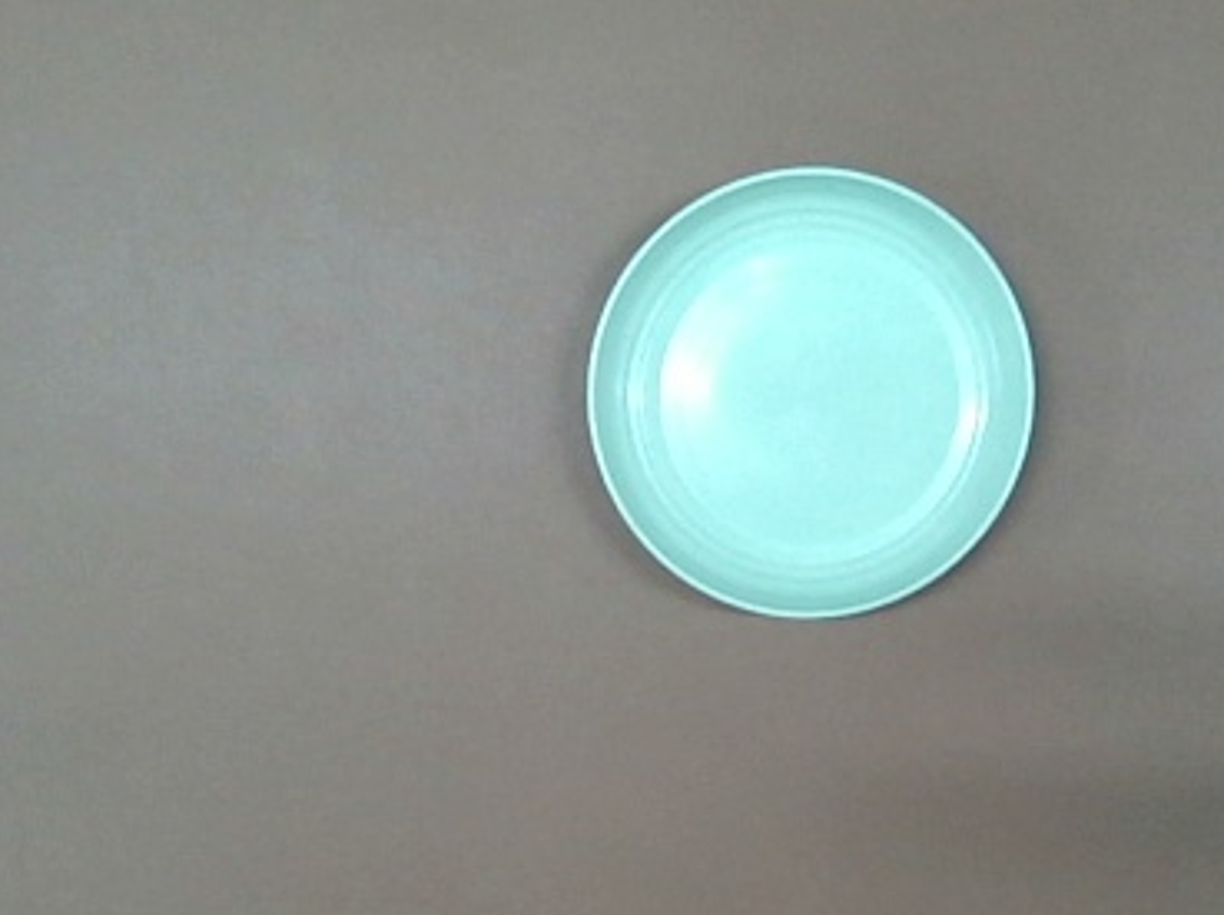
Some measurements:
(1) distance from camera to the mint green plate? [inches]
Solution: By my estimate, the mint green plate is 23.5 inches from the camera.
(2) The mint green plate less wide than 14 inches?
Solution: Yes.
